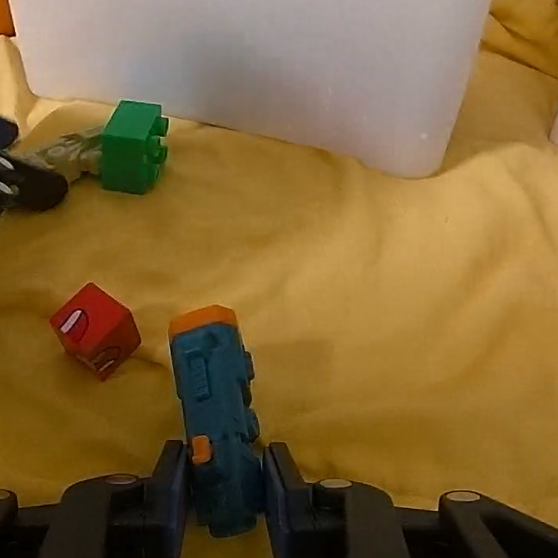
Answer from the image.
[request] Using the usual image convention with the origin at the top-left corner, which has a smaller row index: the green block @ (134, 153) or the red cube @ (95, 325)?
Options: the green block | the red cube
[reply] the green block
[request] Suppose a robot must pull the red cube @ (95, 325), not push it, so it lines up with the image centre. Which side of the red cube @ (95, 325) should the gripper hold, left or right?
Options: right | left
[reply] right
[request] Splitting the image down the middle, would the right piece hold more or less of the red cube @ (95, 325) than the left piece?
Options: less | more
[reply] less
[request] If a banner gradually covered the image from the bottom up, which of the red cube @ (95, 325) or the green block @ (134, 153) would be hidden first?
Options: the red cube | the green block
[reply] the red cube
